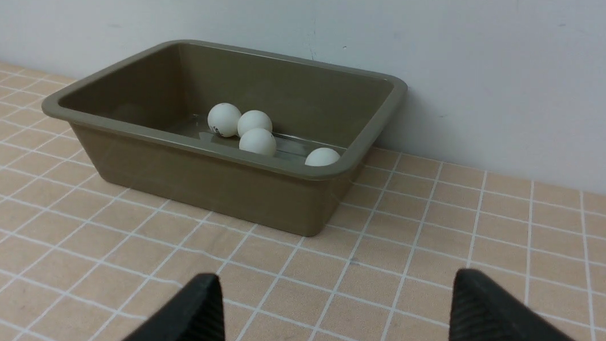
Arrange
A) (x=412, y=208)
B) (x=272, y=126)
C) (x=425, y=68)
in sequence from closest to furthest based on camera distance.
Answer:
(x=412, y=208) < (x=425, y=68) < (x=272, y=126)

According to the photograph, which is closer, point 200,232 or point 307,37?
point 200,232

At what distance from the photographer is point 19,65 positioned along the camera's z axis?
80.4 cm

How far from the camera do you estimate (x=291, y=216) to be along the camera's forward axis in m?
0.45

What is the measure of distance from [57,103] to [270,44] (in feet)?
0.80

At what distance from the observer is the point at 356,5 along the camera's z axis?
554 mm

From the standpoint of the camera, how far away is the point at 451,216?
50.0 cm

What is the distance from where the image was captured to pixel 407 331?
38.0cm

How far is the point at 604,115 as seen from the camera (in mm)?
503

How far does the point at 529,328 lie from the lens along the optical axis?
0.285 ft

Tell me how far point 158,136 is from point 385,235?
0.22 meters

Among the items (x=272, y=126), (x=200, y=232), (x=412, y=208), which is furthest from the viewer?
(x=272, y=126)

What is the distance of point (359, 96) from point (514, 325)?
1.653 feet

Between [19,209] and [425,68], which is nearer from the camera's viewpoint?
[19,209]

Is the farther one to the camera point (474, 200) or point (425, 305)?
point (474, 200)

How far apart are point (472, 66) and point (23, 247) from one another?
0.46 metres

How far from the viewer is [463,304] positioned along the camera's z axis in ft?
0.36

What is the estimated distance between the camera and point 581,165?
536 millimetres

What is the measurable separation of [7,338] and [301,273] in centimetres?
21.7

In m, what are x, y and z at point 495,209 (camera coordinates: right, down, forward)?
(0.192, 0.039, 0.511)

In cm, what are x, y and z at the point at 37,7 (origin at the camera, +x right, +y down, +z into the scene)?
(-36.8, -22.7, 73.9)

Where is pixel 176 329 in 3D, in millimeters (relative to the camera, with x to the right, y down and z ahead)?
(-21, 27, 89)

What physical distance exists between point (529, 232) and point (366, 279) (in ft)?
0.57
